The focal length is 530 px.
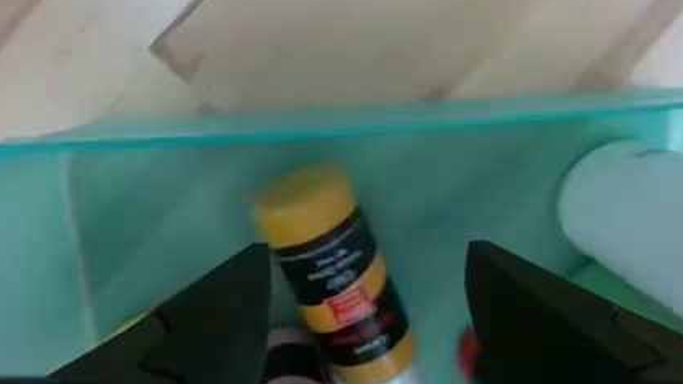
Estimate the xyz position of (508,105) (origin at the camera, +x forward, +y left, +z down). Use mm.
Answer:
(203, -64, -33)

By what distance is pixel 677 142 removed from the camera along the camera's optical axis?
0.728 ft

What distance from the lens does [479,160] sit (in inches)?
8.17

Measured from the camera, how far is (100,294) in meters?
0.193

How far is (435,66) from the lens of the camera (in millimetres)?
193

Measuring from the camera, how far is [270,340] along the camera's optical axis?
0.200 metres

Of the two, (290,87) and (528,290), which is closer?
(528,290)

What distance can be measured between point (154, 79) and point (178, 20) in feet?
0.069

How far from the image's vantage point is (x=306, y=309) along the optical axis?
0.586 ft

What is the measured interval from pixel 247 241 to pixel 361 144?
56 mm

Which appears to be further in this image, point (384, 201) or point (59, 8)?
point (384, 201)

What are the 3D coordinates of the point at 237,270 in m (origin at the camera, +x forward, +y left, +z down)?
(0.090, 0.018, 0.013)

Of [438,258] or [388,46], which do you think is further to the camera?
[438,258]

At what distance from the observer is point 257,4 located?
6.90 inches

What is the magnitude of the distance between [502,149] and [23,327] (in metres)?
0.191

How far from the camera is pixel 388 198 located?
8.05 inches

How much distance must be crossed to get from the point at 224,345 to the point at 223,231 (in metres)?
0.126
